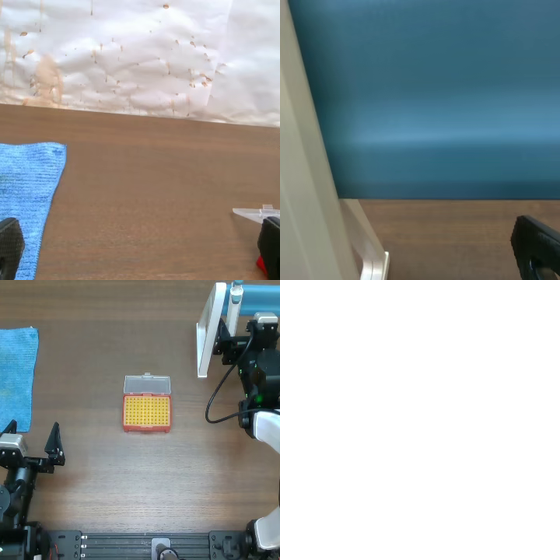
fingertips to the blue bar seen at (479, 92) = 2 in.
